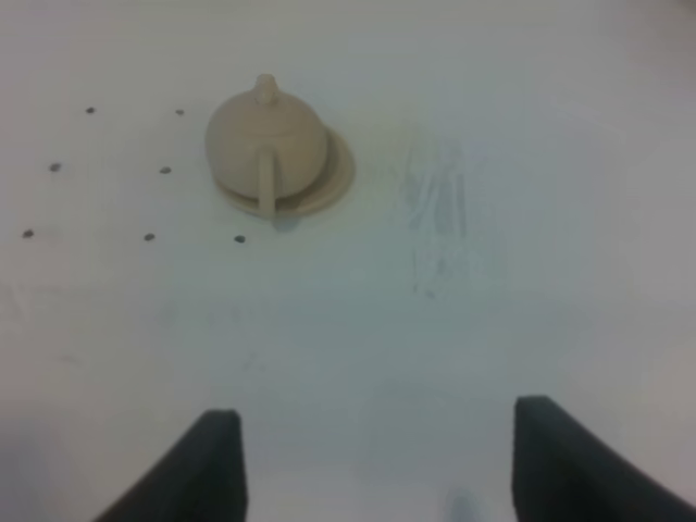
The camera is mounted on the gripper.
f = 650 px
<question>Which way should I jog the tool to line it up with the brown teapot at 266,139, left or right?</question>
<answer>Left</answer>
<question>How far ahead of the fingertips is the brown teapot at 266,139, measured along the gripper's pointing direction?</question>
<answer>13.8 inches</answer>
